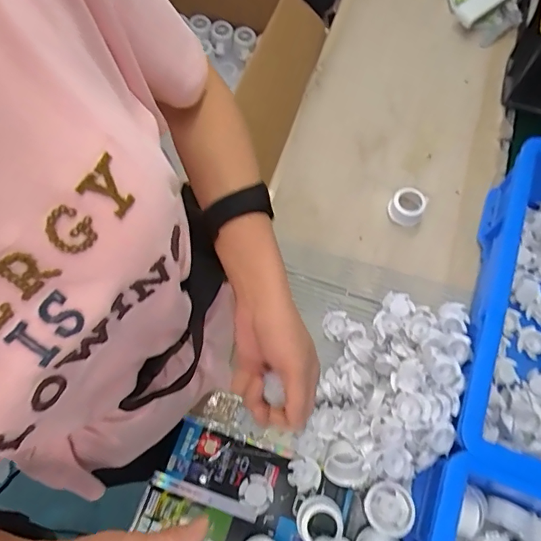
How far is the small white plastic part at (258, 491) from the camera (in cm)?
54.0
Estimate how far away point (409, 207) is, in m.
0.657
